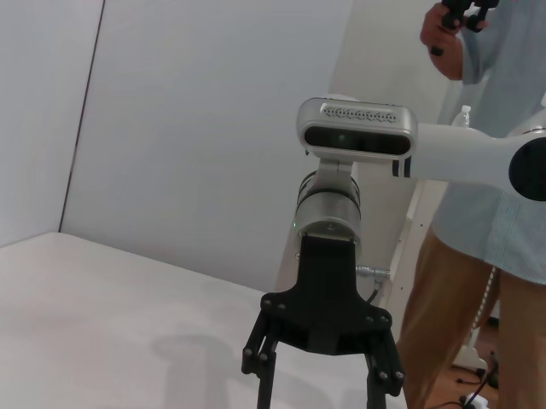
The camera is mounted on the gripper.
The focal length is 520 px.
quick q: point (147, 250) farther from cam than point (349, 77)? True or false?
false
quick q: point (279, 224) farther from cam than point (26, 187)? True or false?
true
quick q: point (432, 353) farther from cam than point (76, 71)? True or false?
true
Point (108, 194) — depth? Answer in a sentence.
The distance from the camera to point (108, 194) is 89.8 cm.
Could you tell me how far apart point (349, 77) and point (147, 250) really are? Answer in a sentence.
Measured point to point, point (349, 77) and point (147, 250) are 122.1 cm apart.
